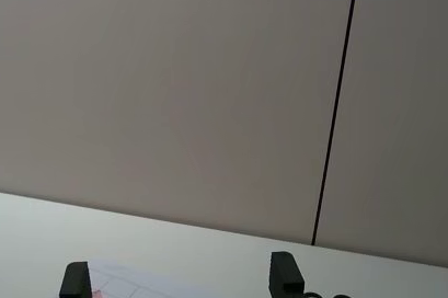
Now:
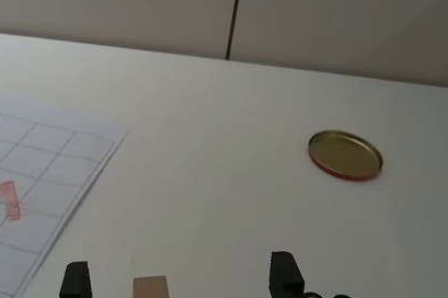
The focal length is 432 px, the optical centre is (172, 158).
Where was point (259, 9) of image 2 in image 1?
[338, 208]
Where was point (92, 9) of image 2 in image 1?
[206, 203]
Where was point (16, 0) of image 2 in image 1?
[150, 194]
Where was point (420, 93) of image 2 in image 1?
out of view
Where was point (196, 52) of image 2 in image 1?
[287, 238]
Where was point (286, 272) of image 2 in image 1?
on the gripper
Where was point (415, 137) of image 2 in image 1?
out of view
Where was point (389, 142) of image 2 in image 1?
out of view
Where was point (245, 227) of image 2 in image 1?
out of view
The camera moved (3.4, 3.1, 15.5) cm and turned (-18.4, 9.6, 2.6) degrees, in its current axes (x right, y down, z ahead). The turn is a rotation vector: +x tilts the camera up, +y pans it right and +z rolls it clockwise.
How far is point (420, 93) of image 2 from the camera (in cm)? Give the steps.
Match in image 1: out of view, so can't triangulate
Depth ≈ 52.3 cm
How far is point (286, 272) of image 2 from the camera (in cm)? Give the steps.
Match in image 1: it moves with the camera, so can't triangulate
Depth ≈ 16.5 cm
